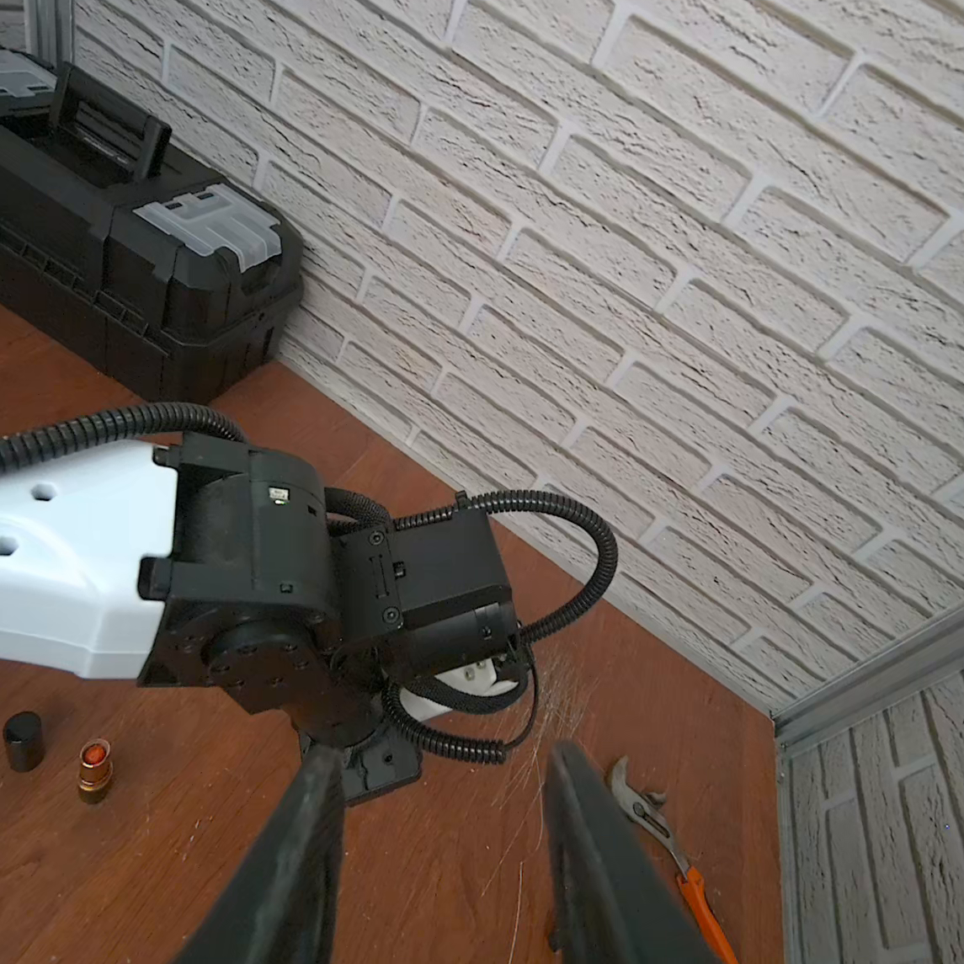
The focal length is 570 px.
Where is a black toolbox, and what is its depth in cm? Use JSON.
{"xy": [37, 183], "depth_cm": 51.8}
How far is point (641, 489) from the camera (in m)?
0.67
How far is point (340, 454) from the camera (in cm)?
68.9
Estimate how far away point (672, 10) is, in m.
0.46
